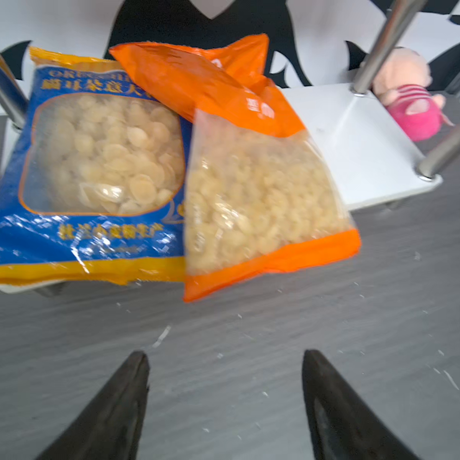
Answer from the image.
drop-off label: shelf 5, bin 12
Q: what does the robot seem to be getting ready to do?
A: pick up a bag of pasta
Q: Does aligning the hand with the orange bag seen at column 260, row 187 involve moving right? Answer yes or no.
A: yes
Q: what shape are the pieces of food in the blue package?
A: small round shells or discs
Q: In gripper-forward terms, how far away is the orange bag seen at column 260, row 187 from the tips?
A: 13.8 centimeters
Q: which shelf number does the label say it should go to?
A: shelf 5
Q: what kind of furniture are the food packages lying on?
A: a low white shelf
